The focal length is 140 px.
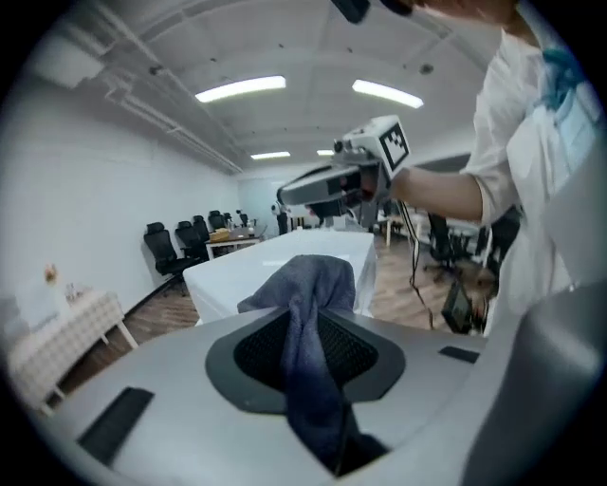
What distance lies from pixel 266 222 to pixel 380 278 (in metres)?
4.55

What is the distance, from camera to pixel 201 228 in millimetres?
3032

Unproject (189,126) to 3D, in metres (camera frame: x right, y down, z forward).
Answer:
(-2.520, -2.505, 2.147)

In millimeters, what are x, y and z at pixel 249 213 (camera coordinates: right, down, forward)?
(-2097, -1058, 5367)

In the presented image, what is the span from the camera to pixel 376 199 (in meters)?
0.19

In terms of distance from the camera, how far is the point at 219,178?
4.08 meters

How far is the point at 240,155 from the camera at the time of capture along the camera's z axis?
4.66 m

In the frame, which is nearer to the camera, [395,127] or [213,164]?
[395,127]

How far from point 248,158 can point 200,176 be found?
2459 millimetres

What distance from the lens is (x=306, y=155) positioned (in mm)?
5080

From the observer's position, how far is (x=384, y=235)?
13.646 ft

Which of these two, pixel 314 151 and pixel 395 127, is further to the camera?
pixel 314 151

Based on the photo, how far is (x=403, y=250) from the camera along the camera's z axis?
114.95 inches

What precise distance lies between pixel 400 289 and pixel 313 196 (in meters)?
2.05

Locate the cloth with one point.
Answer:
(308, 314)

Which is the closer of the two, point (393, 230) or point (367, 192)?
point (367, 192)

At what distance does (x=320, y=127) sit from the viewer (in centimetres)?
385.1

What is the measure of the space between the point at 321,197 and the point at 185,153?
158.55 inches
